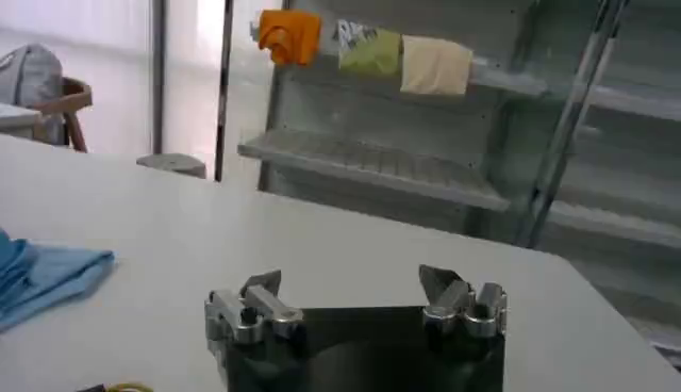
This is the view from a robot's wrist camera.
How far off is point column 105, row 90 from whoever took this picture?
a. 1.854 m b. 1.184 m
a
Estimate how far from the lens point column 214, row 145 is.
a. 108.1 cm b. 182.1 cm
b
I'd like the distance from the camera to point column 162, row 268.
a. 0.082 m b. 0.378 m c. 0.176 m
b
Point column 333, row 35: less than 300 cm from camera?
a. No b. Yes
b
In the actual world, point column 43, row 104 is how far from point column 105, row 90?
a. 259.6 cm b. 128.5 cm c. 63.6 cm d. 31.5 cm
c
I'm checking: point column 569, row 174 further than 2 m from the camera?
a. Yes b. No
b
